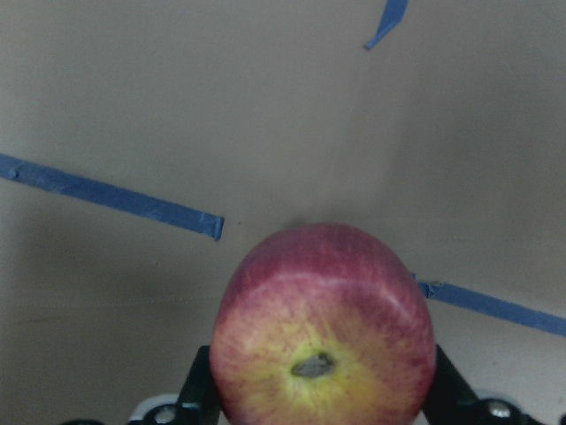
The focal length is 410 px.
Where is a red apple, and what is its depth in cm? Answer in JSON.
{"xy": [323, 338], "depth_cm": 12.2}
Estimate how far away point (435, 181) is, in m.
0.20
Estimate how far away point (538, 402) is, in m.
0.23
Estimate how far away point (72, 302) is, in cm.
18.5
